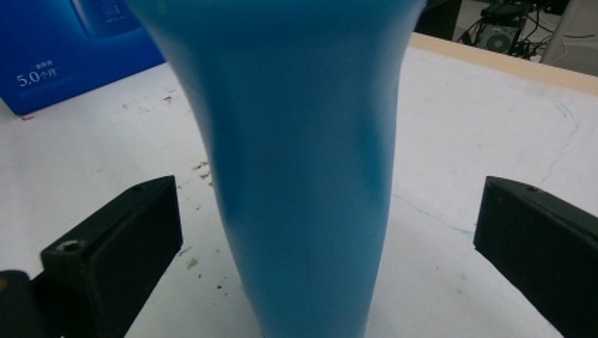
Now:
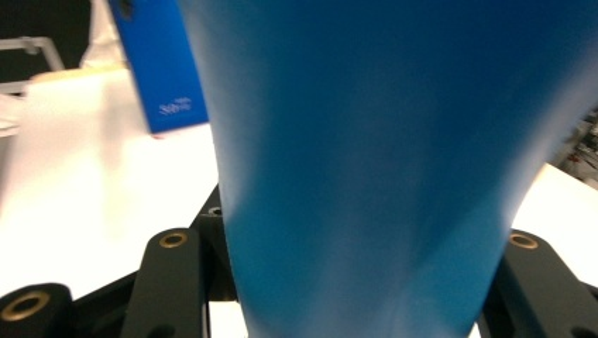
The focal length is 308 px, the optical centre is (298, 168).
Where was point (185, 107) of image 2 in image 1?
[48, 73]
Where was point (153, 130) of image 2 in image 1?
[15, 112]
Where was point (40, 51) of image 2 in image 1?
out of view
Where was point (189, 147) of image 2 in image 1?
[69, 118]
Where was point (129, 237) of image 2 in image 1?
out of view
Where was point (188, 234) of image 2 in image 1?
on the gripper
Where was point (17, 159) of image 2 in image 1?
out of view
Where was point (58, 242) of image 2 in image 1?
out of view
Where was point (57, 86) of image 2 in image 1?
out of view
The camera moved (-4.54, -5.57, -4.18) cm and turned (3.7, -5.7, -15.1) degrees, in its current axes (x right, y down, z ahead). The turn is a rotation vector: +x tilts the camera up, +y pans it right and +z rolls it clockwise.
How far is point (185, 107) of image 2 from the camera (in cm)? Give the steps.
Match in image 1: (48, 73)
Lens distortion: small
Without the rotation = (48, 73) rotated by (-3.7, 5.7, 15.1) degrees = (127, 47)
Disparity in y = 47 - 107 = -60 px
Pixels from centre = 47 - 168 = -121 px
Depth = (focal length * move down - pixels from centre * move ahead) / disparity = (308 * (-5.57) - (-121) * (-4.18)) / (-60) = (-1715.56 - 505.78) / (-60) = -2221.34 / (-60) = 37.0 cm
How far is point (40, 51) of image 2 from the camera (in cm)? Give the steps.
Match in image 1: out of view, so can't triangulate
Depth ≈ 146.8 cm
